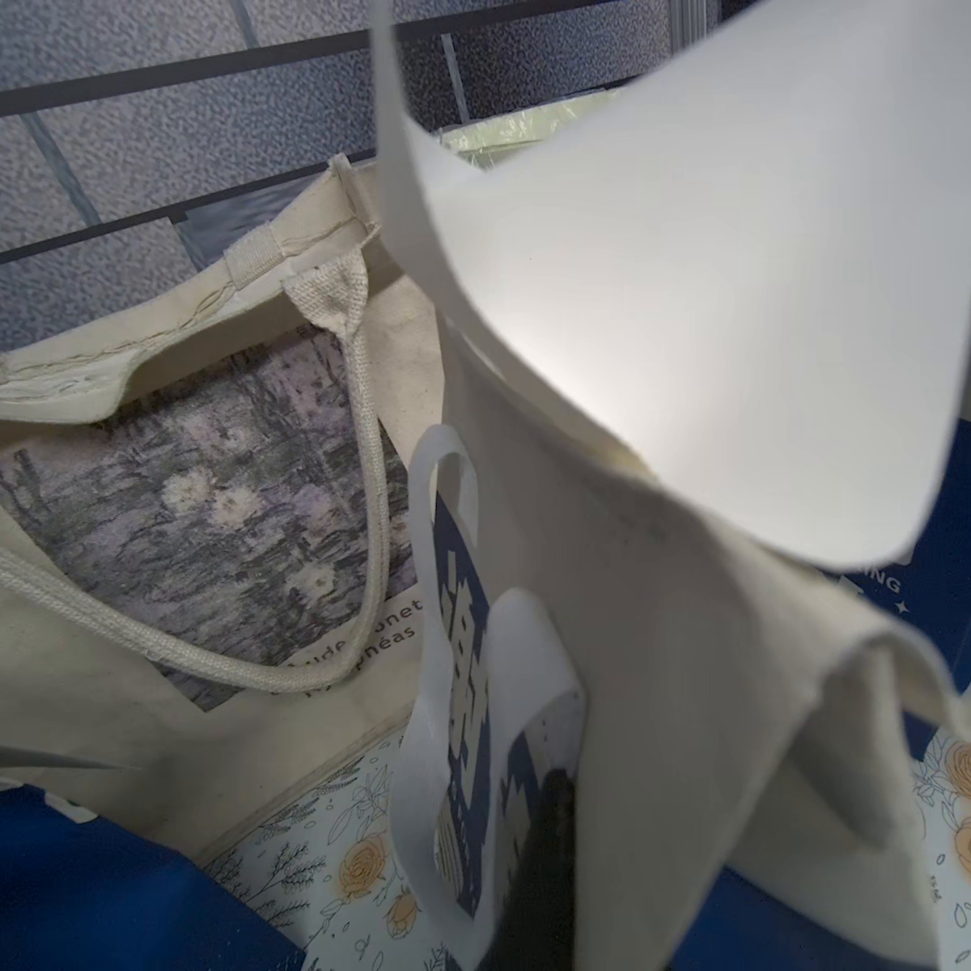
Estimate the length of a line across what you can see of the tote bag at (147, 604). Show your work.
Real span ~ 30.3 cm
Opposite edges: (37, 343), (240, 824)
Apparent span = sqrt((240 - 37)**2 + (824 - 343)**2) = 522 px
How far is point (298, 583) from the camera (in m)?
0.329
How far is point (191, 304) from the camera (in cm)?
37.2
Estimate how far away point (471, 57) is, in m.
0.574
